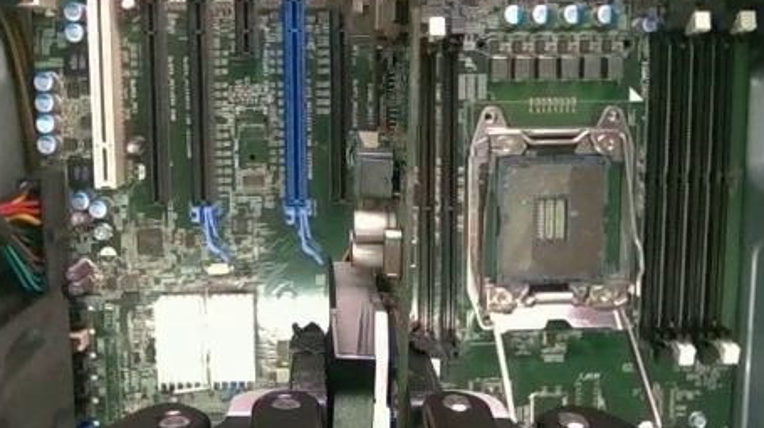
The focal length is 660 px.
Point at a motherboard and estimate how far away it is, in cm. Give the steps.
Position in the image: (548, 118)
Edges: (38, 126), (741, 151)
Size in pixels = √((741 - 38)² + (151 - 126)²) = 703 px
Real size ≈ 31.5 cm
Depth = focal length · real size / size in pixels = 660 · 31.5 / 703 = 29.6 cm
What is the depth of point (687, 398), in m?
0.31
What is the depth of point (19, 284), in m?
0.27
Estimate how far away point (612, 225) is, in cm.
30.2
